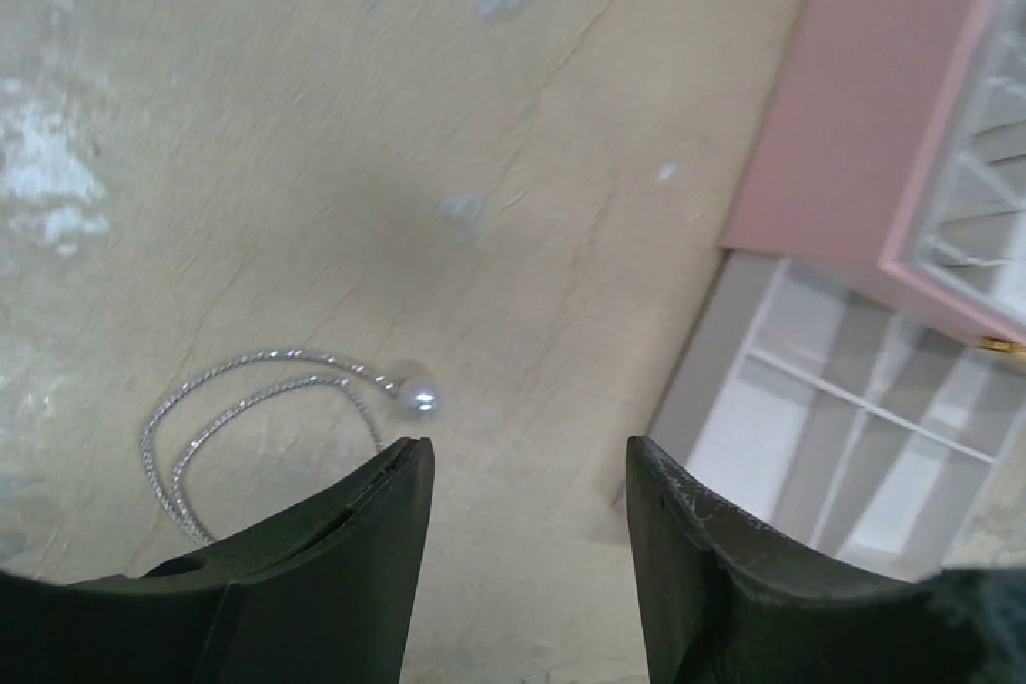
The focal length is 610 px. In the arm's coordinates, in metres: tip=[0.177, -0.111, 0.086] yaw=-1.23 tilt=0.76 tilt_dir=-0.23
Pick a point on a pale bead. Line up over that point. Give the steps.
Pale bead: at (418, 398)
Spot straight below the gripper: (436, 379)
Offset right in the image ≈ -0.008 m
Offset up in the image ≈ -0.005 m
Image right, in the arm's axes = (cos(yaw), sin(yaw)) = (cos(-1.23), sin(-1.23)) = (0.334, -0.942)
Image up, in the arm's axes = (-sin(yaw), cos(yaw)) = (0.942, 0.334)
Move = offset right · image right + offset up · image up = -0.008 · (0.334, -0.942) + (-0.005) · (0.942, 0.334) = (-0.007, 0.006) m
New position = tip + move = (0.177, -0.111) + (-0.007, 0.006) = (0.170, -0.105) m
Distance to move = √((-0.007)² + 0.006²) = 0.009 m
Lined up before the move (within 0.02 m)? 0.009 < 0.02, so yes
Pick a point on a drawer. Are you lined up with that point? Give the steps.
Drawer: at (837, 416)
Spot straight below the gripper: (436, 379)
Offset right in the image ≈ 0.182 m
Offset up in the image ≈ -0.035 m
Image right, in the arm's axes = (cos(yaw), sin(yaw)) = (cos(-1.23), sin(-1.23)) = (0.334, -0.942)
Image up, in the arm's axes = (-sin(yaw), cos(yaw)) = (0.942, 0.334)
Move = offset right · image right + offset up · image up = 0.182 · (0.334, -0.942) + (-0.035) · (0.942, 0.334) = (0.028, -0.183) m
New position = tip + move = (0.177, -0.111) + (0.028, -0.183) = (0.205, -0.294) m
Distance to move = √(0.028² + (-0.183)²) = 0.185 m
Lined up (within 0.02 m)? 0.185 ≥ 0.02, so no
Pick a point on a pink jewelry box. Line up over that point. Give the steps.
Pink jewelry box: at (908, 224)
Spot straight below the gripper: (436, 379)
Offset right in the image ≈ 0.124 m
Offset up in the image ≈ 0.054 m
Image right, in the arm's axes = (cos(yaw), sin(yaw)) = (cos(-1.23), sin(-1.23)) = (0.334, -0.942)
Image up, in the arm's axes = (-sin(yaw), cos(yaw)) = (0.942, 0.334)
Move = offset right · image right + offset up · image up = 0.124 · (0.334, -0.942) + 0.054 · (0.942, 0.334) = (0.092, -0.099) m
New position = tip + move = (0.177, -0.111) + (0.092, -0.099) = (0.269, -0.210) m
Distance to move = √(0.092² + (-0.099)²) = 0.135 m
Lined up before the move (within 0.02 m)? 0.135 ≥ 0.02, so no
